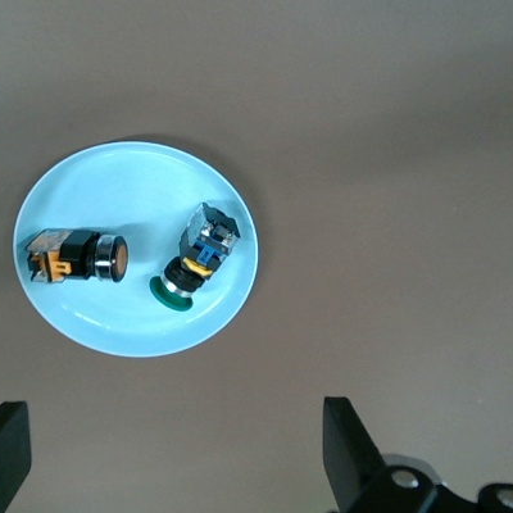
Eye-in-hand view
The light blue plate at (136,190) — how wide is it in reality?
I'd say 18.7 centimeters.

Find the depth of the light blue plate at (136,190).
I'd estimate 37.9 centimeters.

